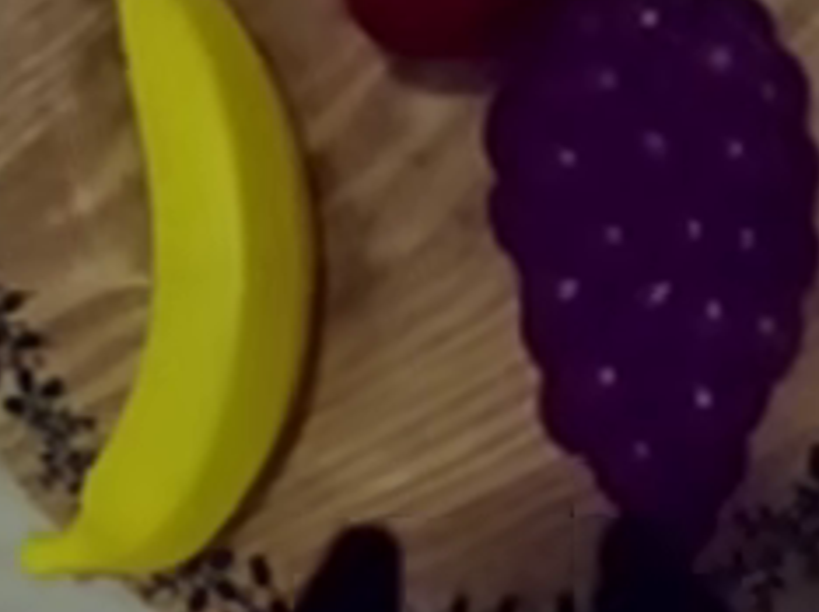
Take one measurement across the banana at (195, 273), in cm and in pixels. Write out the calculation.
Real span ≈ 13.3 cm
Edge pixels: (148, 571), (237, 15)
Apparent span = √((237 - 148)² + (571 - 15)²) = 563 px
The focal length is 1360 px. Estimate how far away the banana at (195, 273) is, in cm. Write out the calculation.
Distance from the camera = focal length · real span / apparent span = 1360 · 13.3 / 563 = 32.1 cm
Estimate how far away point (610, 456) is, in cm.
26.7
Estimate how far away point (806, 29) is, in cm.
29.1
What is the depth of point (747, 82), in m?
0.247
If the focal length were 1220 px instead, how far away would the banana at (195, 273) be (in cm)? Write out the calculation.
Distance from the camera = focal length · real span / apparent span = 1220 · 13.3 / 563 = 28.8 cm
